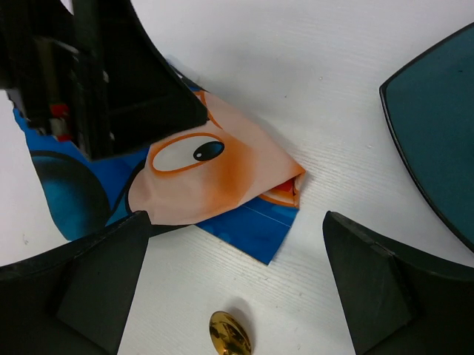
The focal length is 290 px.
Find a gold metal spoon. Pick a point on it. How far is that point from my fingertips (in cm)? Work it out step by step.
Where the fingertips would meet: at (234, 217), depth ≈ 14.9 cm
Gold metal spoon: at (231, 340), depth ≈ 28.5 cm
Ahead = object depth - fingertip depth = 28.5 - 14.9 = 13.6 cm
Right of the fingertips ≈ -0.3 cm
Down from the fingertips ≈ 14.1 cm
Distance = sqrt(ahead^2 + right^2 + down^2) = sqrt(13.6^2 + (-0.3)^2 + 14.1^2) = 19.6 cm
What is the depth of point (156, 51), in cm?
14.8
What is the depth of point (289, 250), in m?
0.293
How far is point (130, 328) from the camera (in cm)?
35.3
